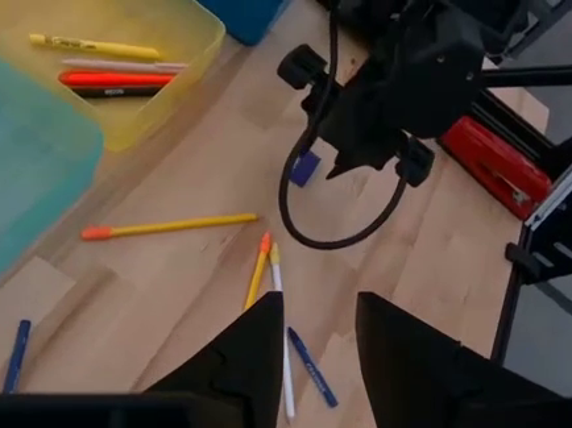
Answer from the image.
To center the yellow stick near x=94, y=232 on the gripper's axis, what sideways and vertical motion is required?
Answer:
18.7 centimeters left / 7.0 centimeters down.
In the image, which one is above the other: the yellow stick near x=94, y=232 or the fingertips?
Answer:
The yellow stick near x=94, y=232.
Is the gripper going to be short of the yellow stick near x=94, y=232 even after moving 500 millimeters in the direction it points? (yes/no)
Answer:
No.
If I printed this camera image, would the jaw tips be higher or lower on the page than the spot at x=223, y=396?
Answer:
Higher.
